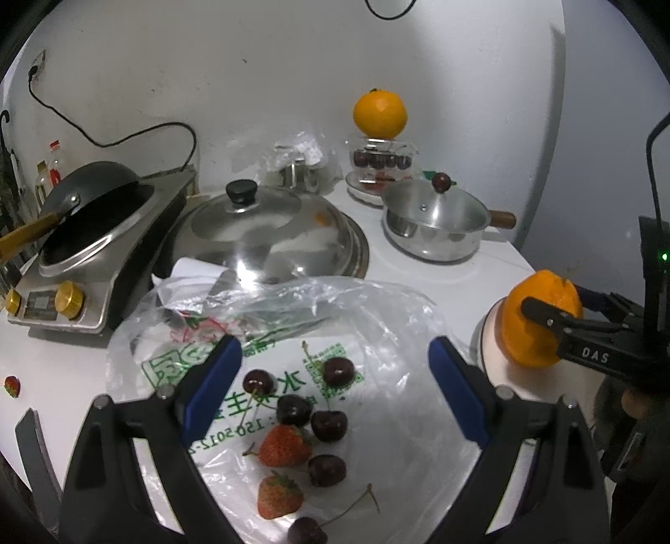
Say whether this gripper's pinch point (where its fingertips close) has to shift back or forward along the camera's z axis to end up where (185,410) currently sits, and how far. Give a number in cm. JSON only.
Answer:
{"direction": "back", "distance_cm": 6.9}

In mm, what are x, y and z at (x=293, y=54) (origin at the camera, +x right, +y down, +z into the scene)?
(-83, -440, 379)

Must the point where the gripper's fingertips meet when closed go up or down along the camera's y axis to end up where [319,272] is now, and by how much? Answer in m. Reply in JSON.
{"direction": "up", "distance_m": 0.033}

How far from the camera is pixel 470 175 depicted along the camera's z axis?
0.59m

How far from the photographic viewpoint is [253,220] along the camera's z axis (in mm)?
294

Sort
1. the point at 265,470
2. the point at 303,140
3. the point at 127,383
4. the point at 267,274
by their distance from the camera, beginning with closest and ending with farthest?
the point at 127,383, the point at 265,470, the point at 267,274, the point at 303,140

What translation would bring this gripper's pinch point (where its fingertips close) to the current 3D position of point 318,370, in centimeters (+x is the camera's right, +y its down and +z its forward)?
(-1.3, 5.6, 9.0)

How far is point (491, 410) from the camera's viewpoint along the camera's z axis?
0.200 ft

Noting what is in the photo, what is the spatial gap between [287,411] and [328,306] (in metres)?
0.09

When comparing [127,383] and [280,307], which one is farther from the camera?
[280,307]

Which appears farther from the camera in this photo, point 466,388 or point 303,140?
point 303,140

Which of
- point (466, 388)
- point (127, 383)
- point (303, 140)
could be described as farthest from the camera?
point (303, 140)

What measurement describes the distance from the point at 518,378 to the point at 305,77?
0.60 m

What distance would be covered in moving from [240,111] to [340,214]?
0.34 m

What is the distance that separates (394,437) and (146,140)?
0.71m

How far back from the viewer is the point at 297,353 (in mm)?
235

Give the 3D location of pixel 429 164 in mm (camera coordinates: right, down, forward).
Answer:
(240, -265, 573)

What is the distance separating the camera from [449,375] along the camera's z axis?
3.52 inches

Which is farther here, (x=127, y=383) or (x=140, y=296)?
(x=140, y=296)

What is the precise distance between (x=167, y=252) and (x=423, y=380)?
0.33 metres

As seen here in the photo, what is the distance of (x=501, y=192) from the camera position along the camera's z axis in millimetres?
633

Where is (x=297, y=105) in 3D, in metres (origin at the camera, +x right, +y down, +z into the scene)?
(-0.076, -0.347, 0.458)

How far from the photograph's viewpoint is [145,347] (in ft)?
0.64

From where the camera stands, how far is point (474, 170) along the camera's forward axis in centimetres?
58.8

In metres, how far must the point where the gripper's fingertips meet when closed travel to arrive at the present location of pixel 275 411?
0.10

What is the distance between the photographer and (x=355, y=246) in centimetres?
35.4

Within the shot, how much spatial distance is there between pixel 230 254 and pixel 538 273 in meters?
0.32
